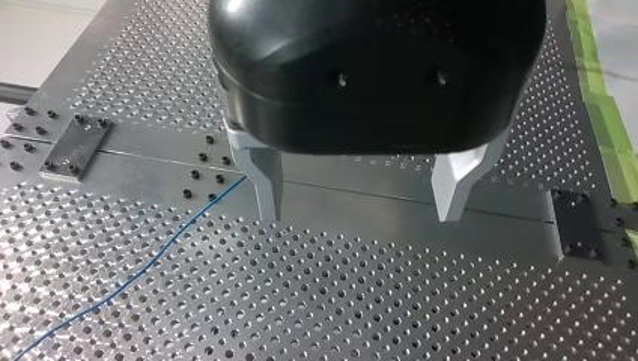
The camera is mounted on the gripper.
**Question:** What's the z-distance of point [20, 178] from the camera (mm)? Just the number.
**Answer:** 542

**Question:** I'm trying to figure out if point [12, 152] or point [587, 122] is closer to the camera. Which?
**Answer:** point [12, 152]

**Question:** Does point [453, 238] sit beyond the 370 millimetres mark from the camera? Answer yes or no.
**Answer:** yes

